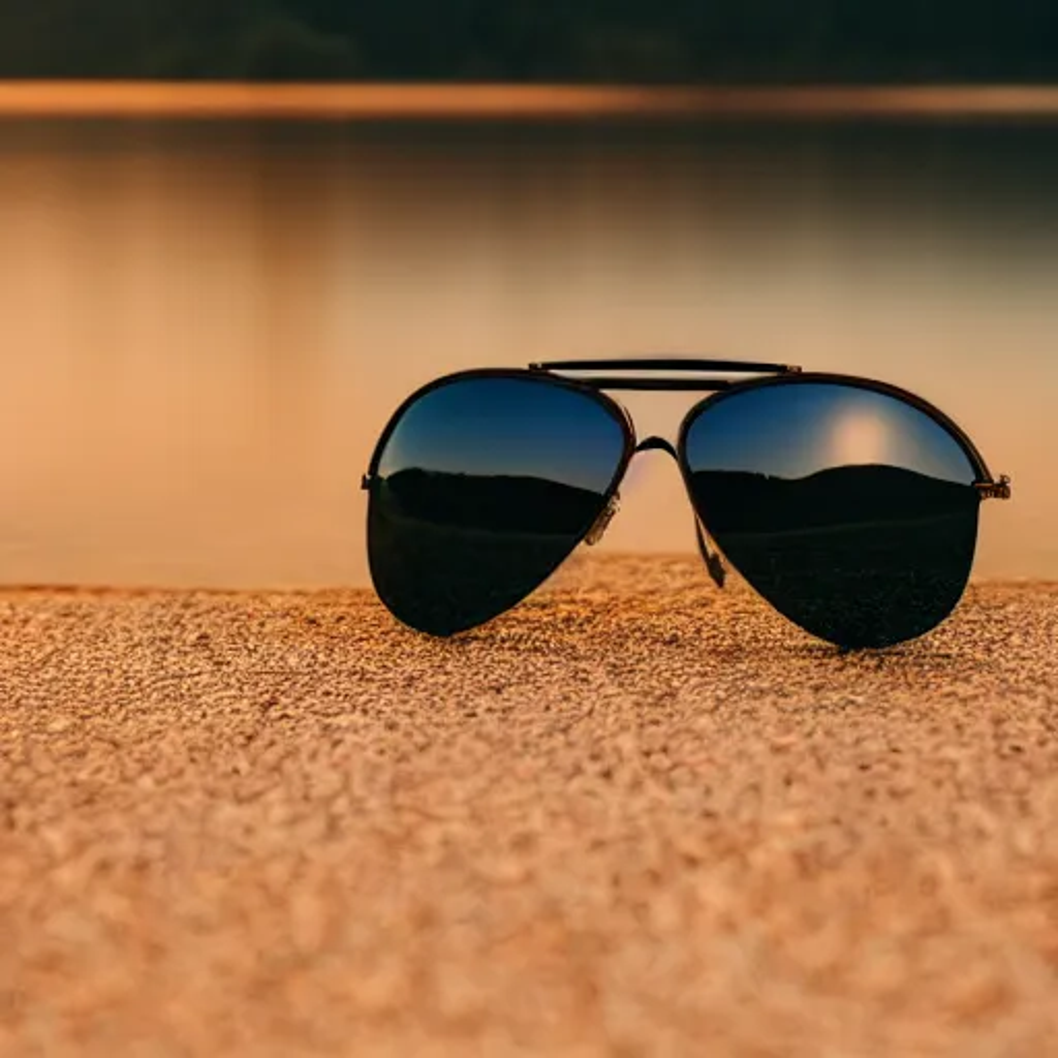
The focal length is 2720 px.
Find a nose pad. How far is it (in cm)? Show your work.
Position in the image: (709, 556)
Edges: (695, 517), (722, 585)
Size in the image = sqrt((722 - 695)**2 + (585 - 517)**2) = 73 px
Actual size ~ 1.6 cm
Distance = focal length * actual size / size in the image = 2720 * 1.6 / 73 = 59.6 cm
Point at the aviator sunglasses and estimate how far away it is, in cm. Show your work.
Position in the image: (742, 463)
Edges: (364, 482), (1009, 494)
Size in the image = sqrt((1009 - 364)**2 + (494 - 482)**2) = 645 px
Actual size ~ 13.4 cm
Distance = focal length * actual size / size in the image = 2720 * 13.4 / 645 = 56.5 cm
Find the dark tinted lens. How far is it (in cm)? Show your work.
Position in the image: (837, 507)
Edges: (699, 414), (961, 589)
Size in the image = sqrt((961 - 699)**2 + (589 - 414)**2) = 315 px
Actual size ~ 6.4 cm
Distance = focal length * actual size / size in the image = 2720 * 6.4 / 315 = 55.3 cm
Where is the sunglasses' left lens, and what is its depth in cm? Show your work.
Position in the image: (486, 494)
Edges: (383, 600), (589, 391)
Size in the image = sqrt((589 - 383)**2 + (600 - 391)**2) = 293 px
Actual size ~ 6.2 cm
Distance = focal length * actual size / size in the image = 2720 * 6.2 / 293 = 57.6 cm
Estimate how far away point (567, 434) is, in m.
0.570
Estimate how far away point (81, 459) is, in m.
0.797
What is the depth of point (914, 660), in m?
0.549
